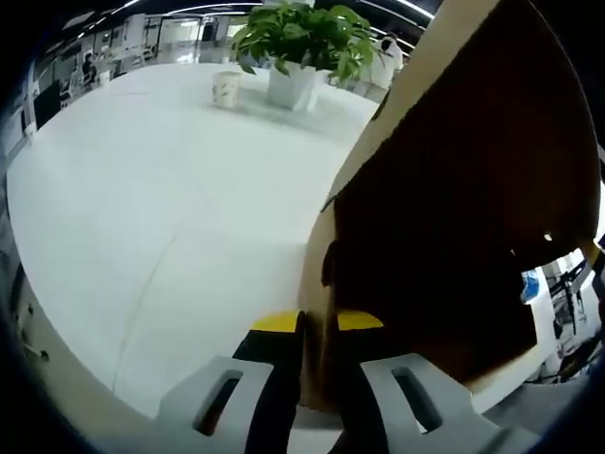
[request] Between the potted plant at [298, 44] and point [161, 241], what's closest to the camera?
[reply] point [161, 241]
[request] Quick one: the paper cup at [225, 89] or point [348, 70], which is farther out from the camera?
[reply] the paper cup at [225, 89]
[request] Depth estimate for point [192, 140], please. (in cm)
[reply] 29.3cm
[request] Point [178, 116] and point [268, 178]: which is further from the camera?
[reply] point [178, 116]
